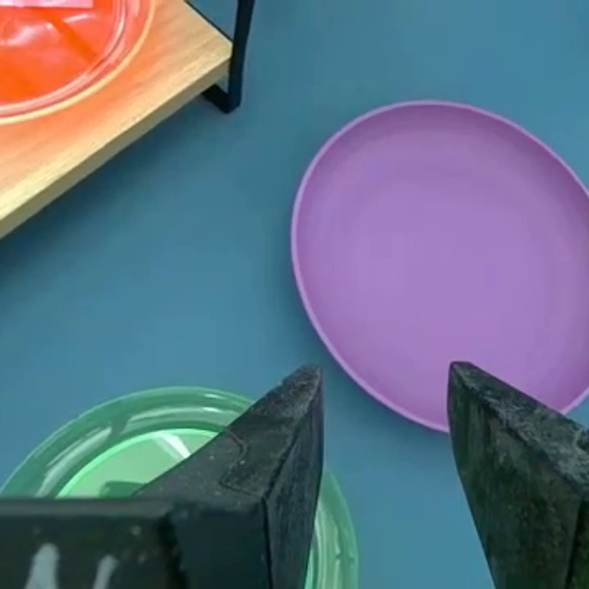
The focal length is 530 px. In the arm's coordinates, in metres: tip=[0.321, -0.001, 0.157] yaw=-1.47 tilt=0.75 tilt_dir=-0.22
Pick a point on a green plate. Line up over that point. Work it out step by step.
Green plate: pixel (128, 450)
Where the gripper would land: (274, 451)
Gap right in the picture ≈ -0.065 m
Gap up in the picture ≈ -0.001 m
Picture right, in the arm's axes = (cos(yaw), sin(yaw)) = (cos(-1.47), sin(-1.47)) = (0.101, -0.995)
Picture up, in the arm's axes = (-sin(yaw), cos(yaw)) = (0.995, 0.101)
Move = gap right × picture right + gap up × picture up = -0.065 × (0.101, -0.995) + (-0.001) × (0.995, 0.101) = (-0.008, 0.065) m
Target = tip + move = (0.321, -0.001) + (-0.008, 0.065) = (0.313, 0.064) m
Length of the move = √((-0.008)² + 0.065²) = 0.065 m
Lined up before the move (within 0.02 m)? 0.065 ≥ 0.02, so no
